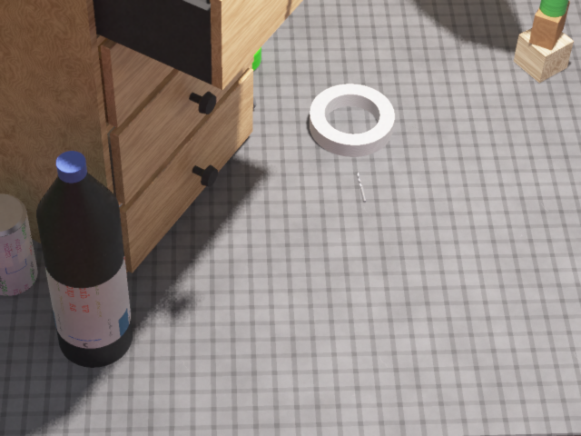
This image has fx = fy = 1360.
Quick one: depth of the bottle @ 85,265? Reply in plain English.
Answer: Close to 145 centimeters.
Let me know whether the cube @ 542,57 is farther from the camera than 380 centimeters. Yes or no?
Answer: No.
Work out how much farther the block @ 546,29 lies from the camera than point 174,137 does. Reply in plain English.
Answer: 25 centimeters more distance.
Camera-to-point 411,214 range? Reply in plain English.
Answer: About 176 centimeters.
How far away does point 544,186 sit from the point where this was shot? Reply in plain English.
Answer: About 180 centimeters from the camera.
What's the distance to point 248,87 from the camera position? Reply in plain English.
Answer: It's roughly 175 centimeters from the lens.
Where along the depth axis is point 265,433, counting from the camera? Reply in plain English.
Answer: Point 265,433 sits about 154 centimeters away.
